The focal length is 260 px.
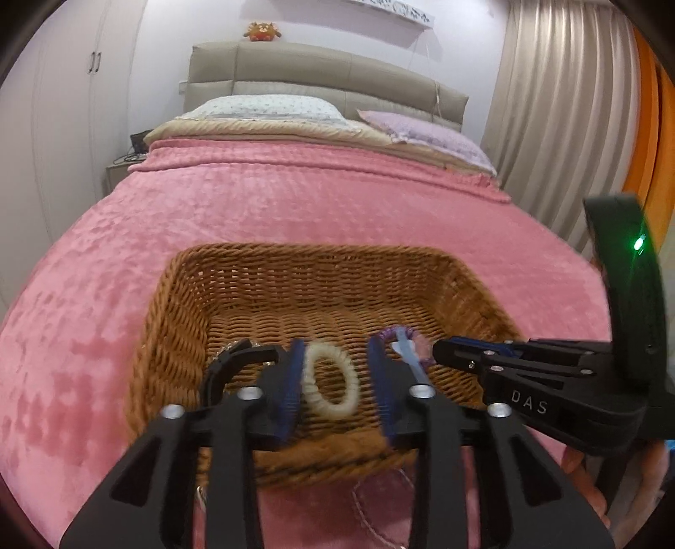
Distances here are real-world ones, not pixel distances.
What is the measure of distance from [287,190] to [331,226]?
0.18m

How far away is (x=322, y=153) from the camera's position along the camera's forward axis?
0.85 meters

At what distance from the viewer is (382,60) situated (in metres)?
1.30

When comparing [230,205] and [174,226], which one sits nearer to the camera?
[174,226]

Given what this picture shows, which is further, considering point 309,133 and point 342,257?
point 309,133

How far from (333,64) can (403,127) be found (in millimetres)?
663

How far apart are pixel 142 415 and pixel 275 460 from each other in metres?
0.07

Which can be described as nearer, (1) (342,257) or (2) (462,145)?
(1) (342,257)

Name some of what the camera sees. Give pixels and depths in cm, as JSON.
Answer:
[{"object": "black hairband", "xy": [236, 359], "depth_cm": 14.5}]

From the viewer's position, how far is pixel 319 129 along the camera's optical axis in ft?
2.91

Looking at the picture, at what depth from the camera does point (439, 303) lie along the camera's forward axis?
0.27 m

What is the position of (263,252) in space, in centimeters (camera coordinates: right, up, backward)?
(-6.5, 2.3, -21.8)

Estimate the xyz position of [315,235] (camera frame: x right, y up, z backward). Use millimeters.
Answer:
(-33, 65, -381)

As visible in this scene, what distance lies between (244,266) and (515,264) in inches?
20.41

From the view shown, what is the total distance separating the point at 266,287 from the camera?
8.98 inches

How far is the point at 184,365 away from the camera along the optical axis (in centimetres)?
14.9

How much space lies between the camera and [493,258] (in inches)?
18.09

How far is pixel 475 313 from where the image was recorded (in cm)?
23.0
